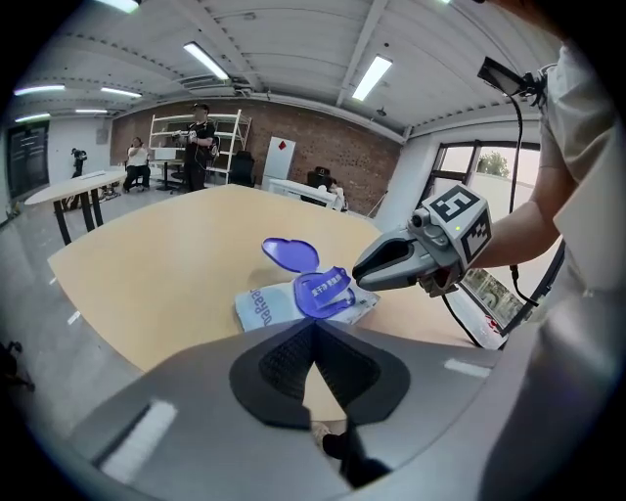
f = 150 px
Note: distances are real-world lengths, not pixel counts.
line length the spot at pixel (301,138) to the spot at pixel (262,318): 13.4 ft.
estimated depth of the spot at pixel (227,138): 9.7 ft.
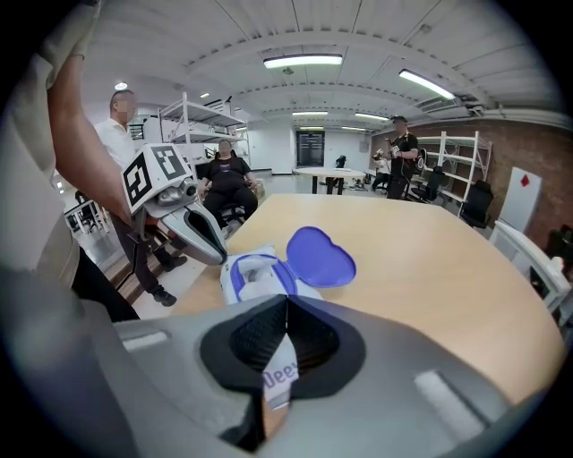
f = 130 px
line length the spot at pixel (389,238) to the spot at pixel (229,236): 6.0 ft.
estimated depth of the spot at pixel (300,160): 18.2 ft.
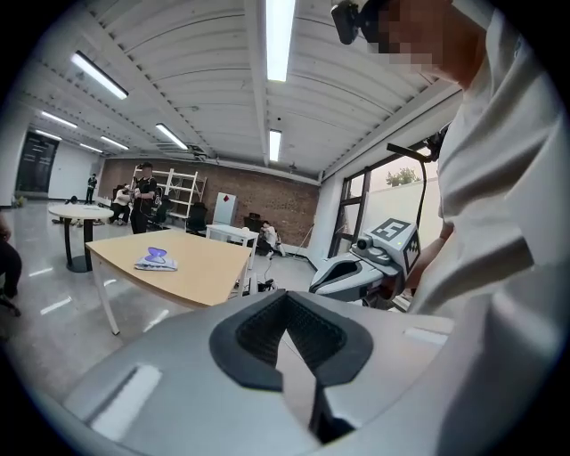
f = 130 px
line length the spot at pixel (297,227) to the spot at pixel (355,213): 6.8 ft.
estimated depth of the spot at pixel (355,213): 9.2 ft.
